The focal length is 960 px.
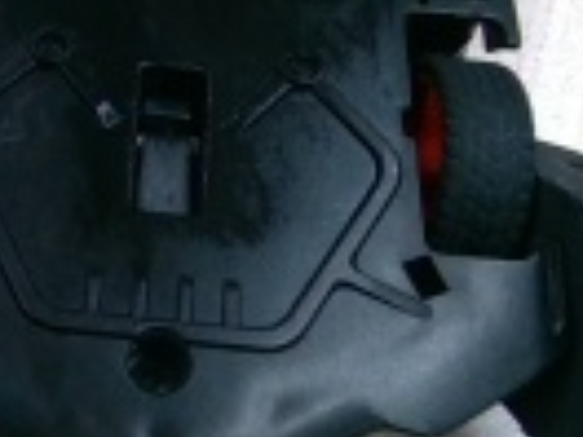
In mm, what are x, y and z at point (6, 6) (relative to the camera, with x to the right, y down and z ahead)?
(-24, -18, 78)

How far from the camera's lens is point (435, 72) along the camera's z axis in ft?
0.28

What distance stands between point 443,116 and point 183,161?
22 mm

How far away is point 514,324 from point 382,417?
0.046ft

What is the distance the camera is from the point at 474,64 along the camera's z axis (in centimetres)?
8.8

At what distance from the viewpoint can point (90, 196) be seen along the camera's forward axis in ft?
0.24

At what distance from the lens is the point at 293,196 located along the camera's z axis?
7.8 cm

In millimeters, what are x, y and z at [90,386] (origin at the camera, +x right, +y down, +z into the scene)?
(-15, 12, 70)

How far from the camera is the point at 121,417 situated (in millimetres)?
70

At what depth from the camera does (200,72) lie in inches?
3.13

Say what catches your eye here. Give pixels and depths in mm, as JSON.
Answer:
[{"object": "toy car", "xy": [183, 64], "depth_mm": 79}]

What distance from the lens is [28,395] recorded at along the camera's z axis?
6.9 centimetres

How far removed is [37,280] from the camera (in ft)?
0.23

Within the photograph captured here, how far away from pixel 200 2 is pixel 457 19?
2.2 centimetres
